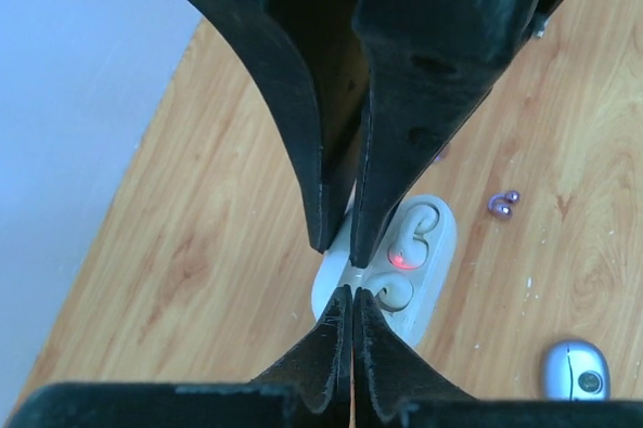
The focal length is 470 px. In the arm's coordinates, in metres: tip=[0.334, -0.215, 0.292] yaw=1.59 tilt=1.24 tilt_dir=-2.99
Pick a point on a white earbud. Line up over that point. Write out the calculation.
White earbud: pixel (408, 251)
Where the gripper would land: (467, 364)
Offset right in the picture ≈ 0.012 m (measured in the arm's xy plane; from this camera angle, the point appears left of the landing spot)
Offset up in the picture ≈ 0.022 m
Picture right, in the arm's axes = (cos(yaw), sin(yaw)) = (cos(1.59), sin(1.59)) = (-0.019, 1.000)
Picture up, in the arm's axes = (-sin(yaw), cos(yaw)) = (-1.000, -0.019)
Move = offset right * picture right + offset up * picture up = 0.012 * (-0.019, 1.000) + 0.022 * (-1.000, -0.019) = (-0.022, 0.012) m
New position = tip + move = (0.334, -0.215) + (-0.022, 0.012) = (0.312, -0.203) m
Distance to move = sqrt((-0.022)^2 + 0.012^2) = 0.025 m
Lined up before the move (within 0.02 m)? 0.025 >= 0.02, so no
